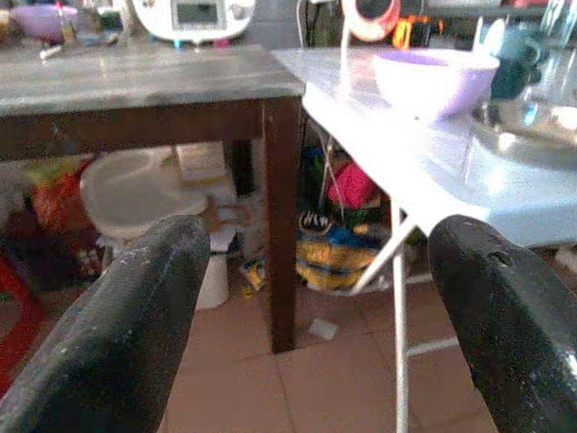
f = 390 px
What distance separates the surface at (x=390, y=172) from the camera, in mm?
Approx. 367 millimetres

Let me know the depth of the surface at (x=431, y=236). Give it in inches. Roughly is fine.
Approx. 4 inches

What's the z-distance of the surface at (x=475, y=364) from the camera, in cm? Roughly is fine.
Approx. 8 centimetres

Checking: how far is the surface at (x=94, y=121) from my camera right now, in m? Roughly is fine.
Approx. 0.57 metres

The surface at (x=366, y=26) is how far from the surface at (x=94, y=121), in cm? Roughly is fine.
Approx. 61 centimetres

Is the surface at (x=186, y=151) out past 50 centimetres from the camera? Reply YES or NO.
YES

